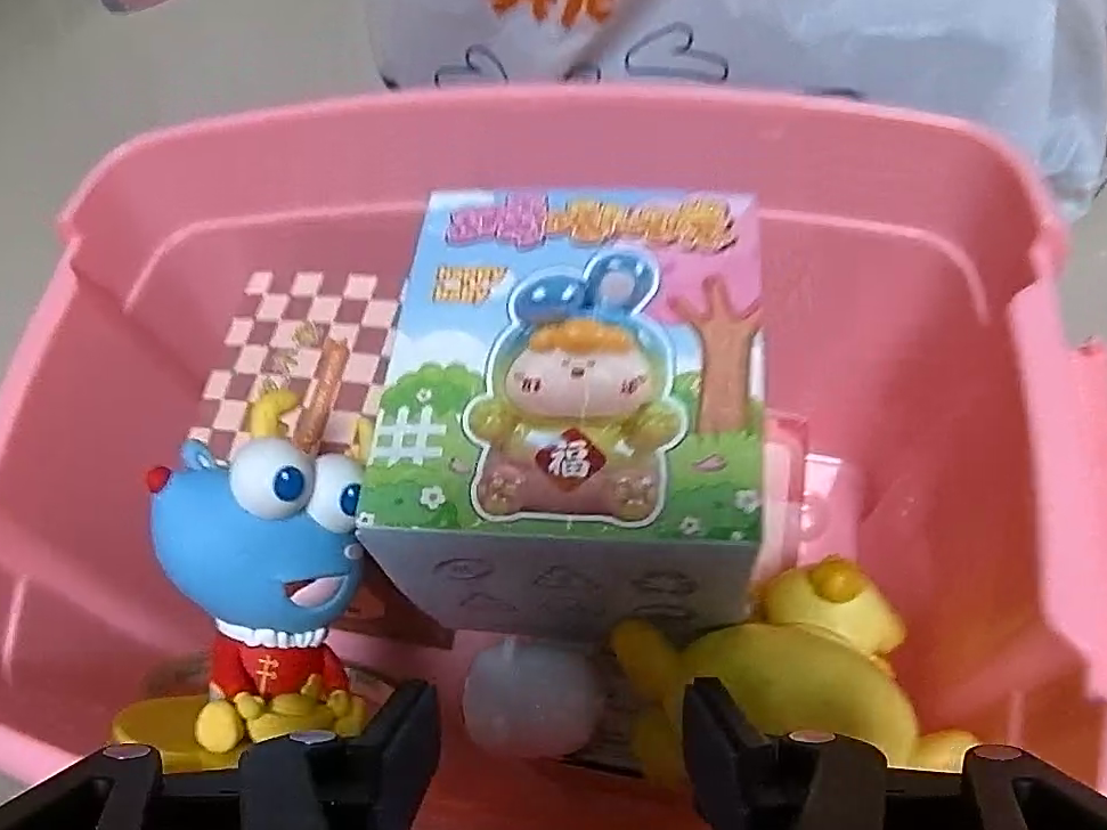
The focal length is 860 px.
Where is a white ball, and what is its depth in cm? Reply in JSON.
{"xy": [530, 697], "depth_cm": 20.2}
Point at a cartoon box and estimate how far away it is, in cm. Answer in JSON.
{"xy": [568, 429], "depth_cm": 17.3}
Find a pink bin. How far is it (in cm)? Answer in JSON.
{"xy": [967, 445], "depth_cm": 20.0}
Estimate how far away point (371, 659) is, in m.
0.29
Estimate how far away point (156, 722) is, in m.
0.18
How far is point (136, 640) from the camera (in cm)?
24.9
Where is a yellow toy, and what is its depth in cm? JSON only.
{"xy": [808, 666], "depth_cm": 17.8}
